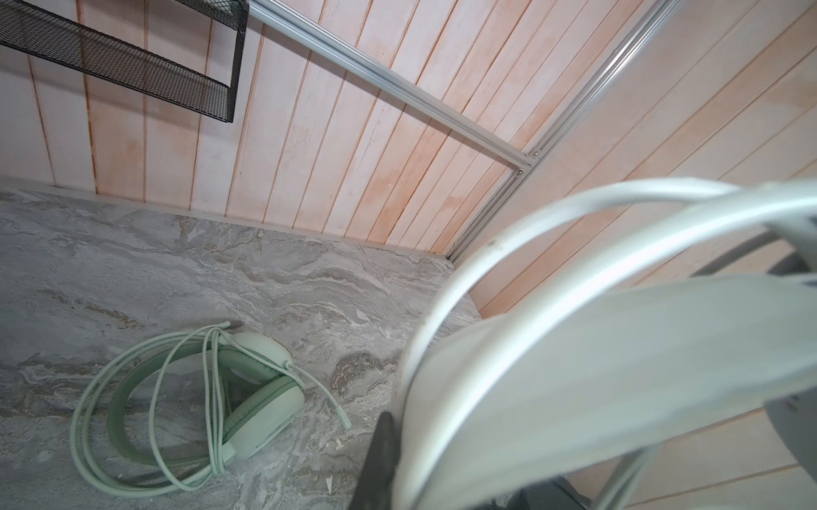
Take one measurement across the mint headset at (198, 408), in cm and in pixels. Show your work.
True size ~ 19.8 cm
Edge pixels: (168, 333), (224, 471)
Size in pixels = sqrt((224 - 168)**2 + (471 - 333)**2) = 149 px
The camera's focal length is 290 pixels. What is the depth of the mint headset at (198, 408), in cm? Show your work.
Depth = focal length * true size / size in pixels = 290 * 19.8 / 149 = 38.5 cm
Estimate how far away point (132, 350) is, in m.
0.348
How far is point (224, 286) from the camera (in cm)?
51.2
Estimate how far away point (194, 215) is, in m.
0.578
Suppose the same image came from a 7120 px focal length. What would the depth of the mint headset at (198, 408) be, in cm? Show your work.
Depth = focal length * true size / size in pixels = 7120 * 19.8 / 149 = 946.1 cm
